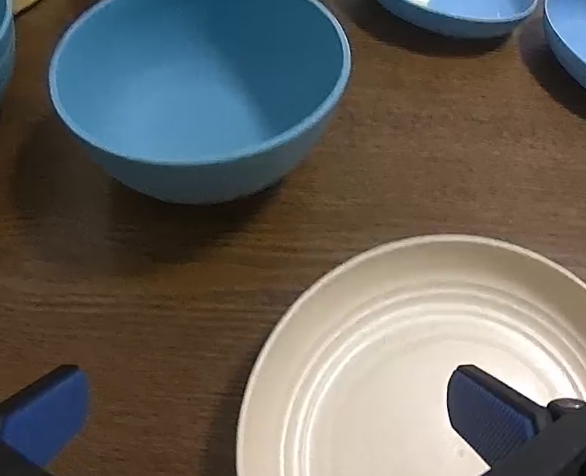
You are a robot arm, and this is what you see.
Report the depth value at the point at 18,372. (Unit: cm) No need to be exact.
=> 25 centimetres
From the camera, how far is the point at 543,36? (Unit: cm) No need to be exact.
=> 40 centimetres
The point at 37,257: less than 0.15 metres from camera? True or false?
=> false
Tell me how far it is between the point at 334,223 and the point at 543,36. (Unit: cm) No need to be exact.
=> 26 centimetres
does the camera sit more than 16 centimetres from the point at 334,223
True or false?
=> true
